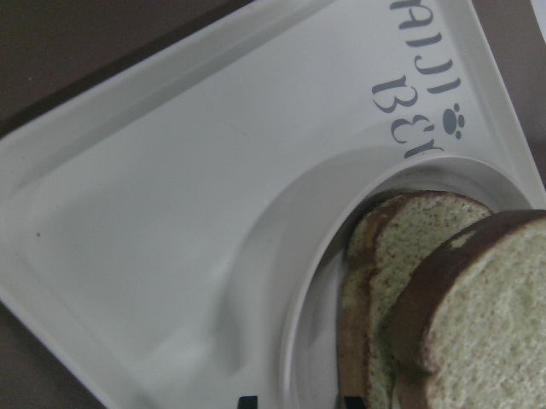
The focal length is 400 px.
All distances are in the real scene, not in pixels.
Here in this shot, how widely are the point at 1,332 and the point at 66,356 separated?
23 millimetres

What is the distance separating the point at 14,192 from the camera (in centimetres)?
13.2

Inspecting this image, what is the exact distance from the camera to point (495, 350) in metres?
0.156

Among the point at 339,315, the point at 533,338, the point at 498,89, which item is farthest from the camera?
the point at 498,89

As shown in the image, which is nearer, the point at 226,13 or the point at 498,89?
the point at 226,13

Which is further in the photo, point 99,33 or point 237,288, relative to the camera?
point 237,288

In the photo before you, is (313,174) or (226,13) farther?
(313,174)

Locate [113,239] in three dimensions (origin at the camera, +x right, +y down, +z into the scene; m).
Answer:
(-0.060, 0.012, 0.148)

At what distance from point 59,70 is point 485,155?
0.238 meters

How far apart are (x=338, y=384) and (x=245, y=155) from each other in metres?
0.120

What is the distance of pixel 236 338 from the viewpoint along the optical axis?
173 mm

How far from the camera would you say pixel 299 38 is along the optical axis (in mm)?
186

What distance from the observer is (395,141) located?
0.215 meters

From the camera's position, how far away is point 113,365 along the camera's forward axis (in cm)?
14.8

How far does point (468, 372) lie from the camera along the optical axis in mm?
152

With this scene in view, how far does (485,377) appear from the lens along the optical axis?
0.155 meters

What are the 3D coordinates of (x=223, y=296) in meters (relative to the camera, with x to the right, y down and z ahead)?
(-0.021, 0.038, 0.169)

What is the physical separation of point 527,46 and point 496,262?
201mm

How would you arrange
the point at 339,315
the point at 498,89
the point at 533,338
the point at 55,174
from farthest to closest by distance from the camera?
1. the point at 498,89
2. the point at 339,315
3. the point at 533,338
4. the point at 55,174

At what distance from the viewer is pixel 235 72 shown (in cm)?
17.1

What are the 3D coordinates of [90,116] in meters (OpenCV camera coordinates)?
(-0.066, -0.033, 0.142)

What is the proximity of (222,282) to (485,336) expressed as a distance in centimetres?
10.7

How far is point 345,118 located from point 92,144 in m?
0.118
